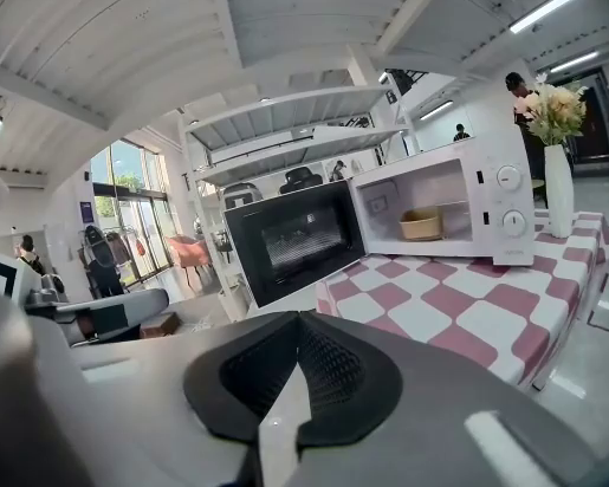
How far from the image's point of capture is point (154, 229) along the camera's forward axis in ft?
15.055

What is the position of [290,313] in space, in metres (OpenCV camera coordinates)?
(-0.009, 0.044, 0.108)

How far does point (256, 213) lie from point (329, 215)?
8.02 inches

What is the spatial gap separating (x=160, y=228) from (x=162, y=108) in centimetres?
464.2

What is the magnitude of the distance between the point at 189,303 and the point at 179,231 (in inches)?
185.19

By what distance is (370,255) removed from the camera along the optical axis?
0.551 metres

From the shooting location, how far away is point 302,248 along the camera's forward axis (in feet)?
1.494

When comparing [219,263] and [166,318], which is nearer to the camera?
[219,263]

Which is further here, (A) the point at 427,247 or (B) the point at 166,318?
(B) the point at 166,318

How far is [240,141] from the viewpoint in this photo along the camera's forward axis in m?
1.700

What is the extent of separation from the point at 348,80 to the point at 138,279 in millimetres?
6554

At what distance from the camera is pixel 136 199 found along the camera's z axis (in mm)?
3954

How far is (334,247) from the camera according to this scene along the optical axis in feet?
1.636

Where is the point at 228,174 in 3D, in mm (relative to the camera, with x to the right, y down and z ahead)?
(-634, -572, 1355)

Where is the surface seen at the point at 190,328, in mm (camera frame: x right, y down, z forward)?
(-1307, 1007, 1789)

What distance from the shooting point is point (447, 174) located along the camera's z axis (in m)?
0.465

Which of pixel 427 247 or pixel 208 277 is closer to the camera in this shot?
pixel 427 247

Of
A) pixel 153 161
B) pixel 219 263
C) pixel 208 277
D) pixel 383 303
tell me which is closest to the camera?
pixel 383 303

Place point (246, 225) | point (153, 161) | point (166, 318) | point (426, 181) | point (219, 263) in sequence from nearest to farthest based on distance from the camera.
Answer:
1. point (246, 225)
2. point (426, 181)
3. point (219, 263)
4. point (166, 318)
5. point (153, 161)

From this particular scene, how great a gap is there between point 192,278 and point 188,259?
65.4 cm

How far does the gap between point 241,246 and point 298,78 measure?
3701mm

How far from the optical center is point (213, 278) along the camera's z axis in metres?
2.659

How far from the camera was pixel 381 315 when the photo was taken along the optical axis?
287mm
